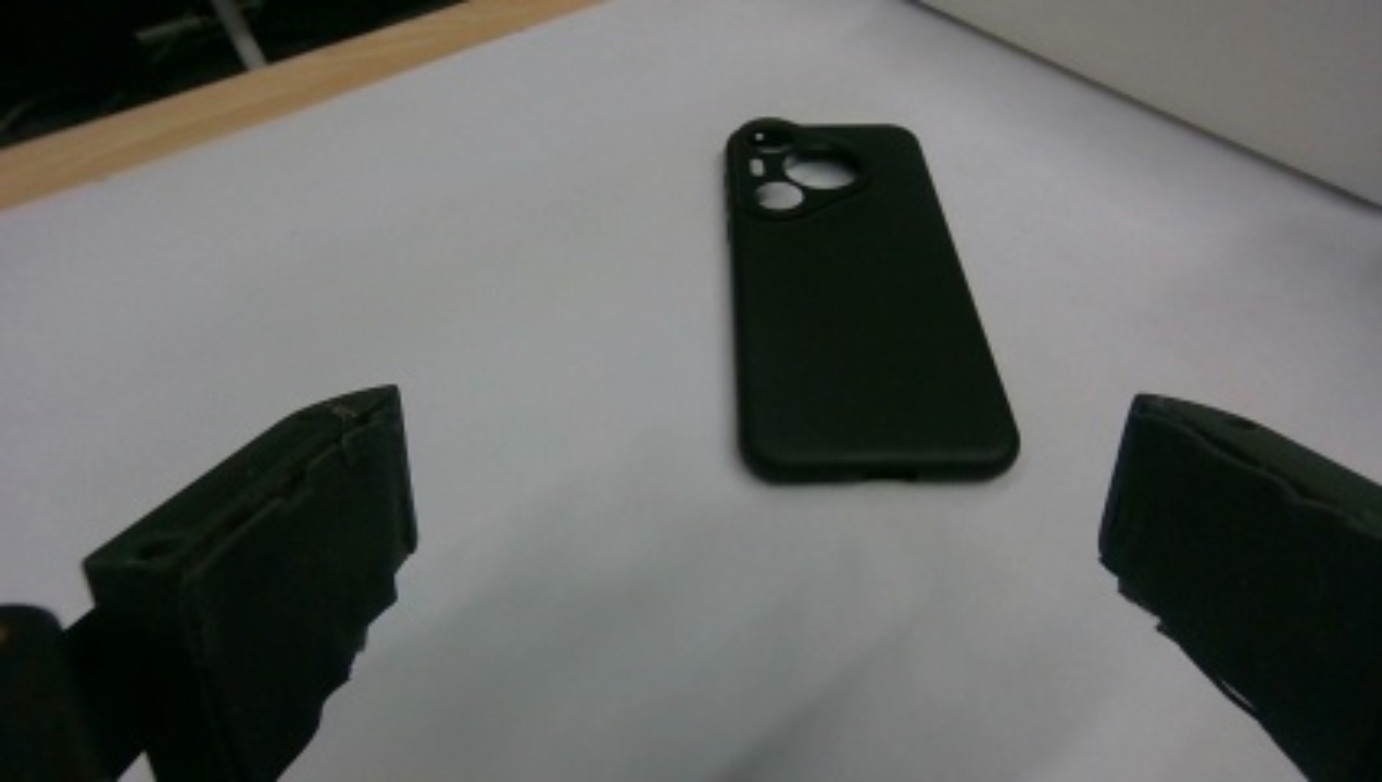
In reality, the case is 7.5 cm wide.
